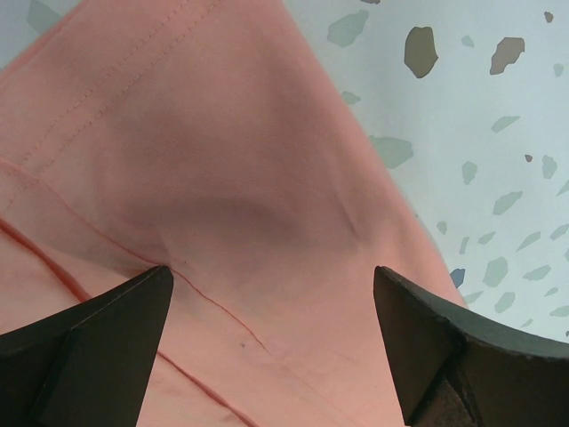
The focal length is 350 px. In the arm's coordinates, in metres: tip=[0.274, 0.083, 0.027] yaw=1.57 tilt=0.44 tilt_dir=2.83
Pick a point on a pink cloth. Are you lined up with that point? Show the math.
Pink cloth: at (179, 133)
Going straight down, the gripper lands at: (266, 252)
Gap right in the picture ≈ -0.033 m
Gap up in the picture ≈ 0.056 m
Picture right, in the arm's axes = (cos(yaw), sin(yaw)) = (cos(1.57), sin(1.57)) = (0.001, 1.000)
Picture up, in the arm's axes = (-sin(yaw), cos(yaw)) = (-1.000, 0.001)
Move = gap right × picture right + gap up × picture up = -0.033 × (0.001, 1.000) + 0.056 × (-1.000, 0.001) = (-0.056, -0.033) m
New position = tip + move = (0.274, 0.083) + (-0.056, -0.033) = (0.218, 0.050) m
Length of the move = √((-0.056)² + (-0.033)²) = 0.065 m
Lined up (within 0.02 m)? 0.065 ≥ 0.02, so no
